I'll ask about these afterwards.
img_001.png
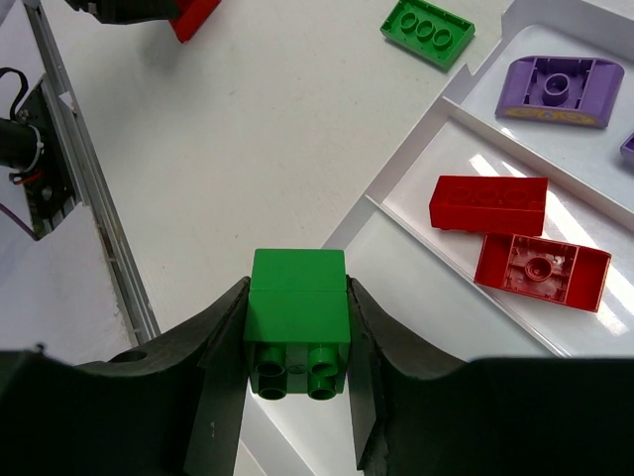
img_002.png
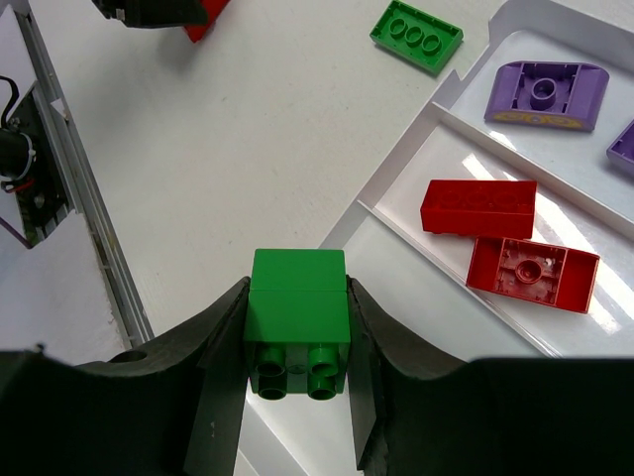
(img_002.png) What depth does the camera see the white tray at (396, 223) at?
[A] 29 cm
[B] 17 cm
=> A
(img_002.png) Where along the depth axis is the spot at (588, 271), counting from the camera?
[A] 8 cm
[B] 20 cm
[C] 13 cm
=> B
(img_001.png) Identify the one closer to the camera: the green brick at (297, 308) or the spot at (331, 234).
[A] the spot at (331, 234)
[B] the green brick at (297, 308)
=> B
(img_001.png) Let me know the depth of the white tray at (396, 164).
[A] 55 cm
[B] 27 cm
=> B
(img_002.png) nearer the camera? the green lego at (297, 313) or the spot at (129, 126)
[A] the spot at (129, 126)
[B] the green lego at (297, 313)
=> B
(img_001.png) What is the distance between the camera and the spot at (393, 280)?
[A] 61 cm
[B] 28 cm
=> B
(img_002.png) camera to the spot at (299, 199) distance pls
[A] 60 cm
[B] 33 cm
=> B
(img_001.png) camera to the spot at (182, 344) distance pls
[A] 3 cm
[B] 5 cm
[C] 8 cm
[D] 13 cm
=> C
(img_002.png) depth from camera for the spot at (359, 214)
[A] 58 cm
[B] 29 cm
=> B
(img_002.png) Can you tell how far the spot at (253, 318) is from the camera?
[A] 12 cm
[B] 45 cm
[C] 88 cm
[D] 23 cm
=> A
